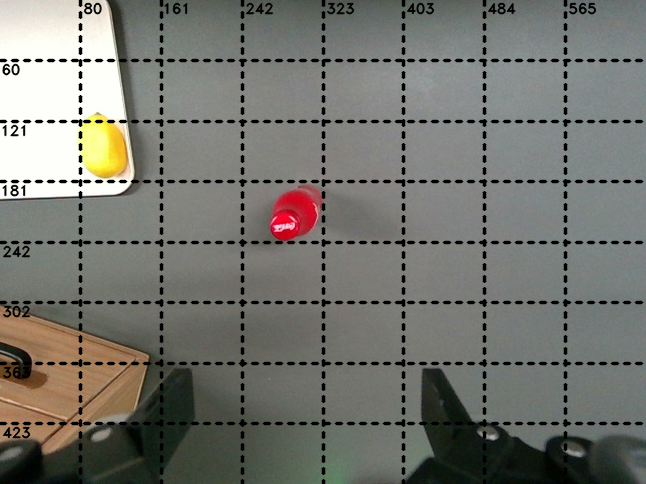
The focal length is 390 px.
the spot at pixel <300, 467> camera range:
65.5 cm
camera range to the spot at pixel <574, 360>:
59.8 cm
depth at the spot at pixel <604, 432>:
62.5 cm
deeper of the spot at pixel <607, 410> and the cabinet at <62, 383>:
The spot at pixel <607, 410>
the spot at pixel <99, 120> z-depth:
50.1 cm
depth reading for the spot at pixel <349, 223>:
56.0 cm
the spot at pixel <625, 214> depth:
54.6 cm
